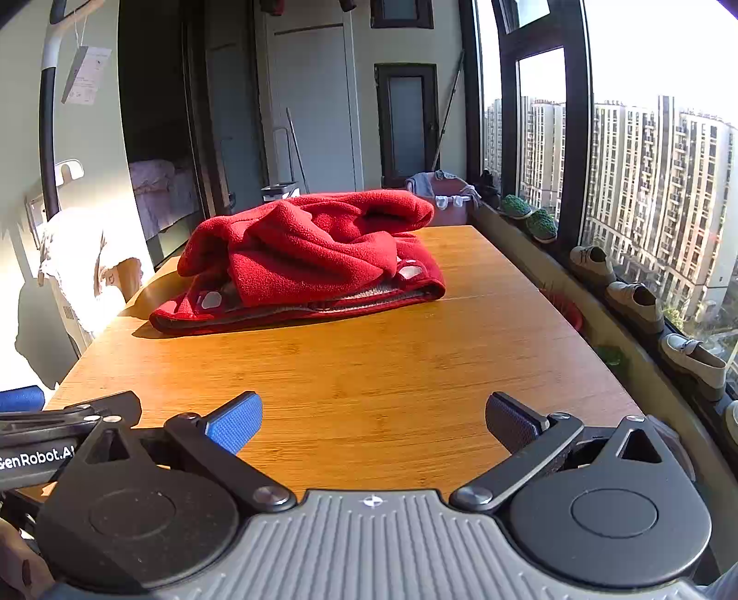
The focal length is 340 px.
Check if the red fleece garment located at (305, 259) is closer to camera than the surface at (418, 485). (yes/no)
No
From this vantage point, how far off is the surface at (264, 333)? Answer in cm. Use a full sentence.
Seen from the camera, the surface at (264, 333) lies at a depth of 36.4 centimetres.
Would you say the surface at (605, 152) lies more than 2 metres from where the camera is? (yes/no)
No
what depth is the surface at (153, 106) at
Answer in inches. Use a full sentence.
The depth of the surface at (153, 106) is 54.1 inches.
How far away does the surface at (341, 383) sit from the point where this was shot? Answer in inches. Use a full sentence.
The z-distance from the camera to the surface at (341, 383) is 11.6 inches.
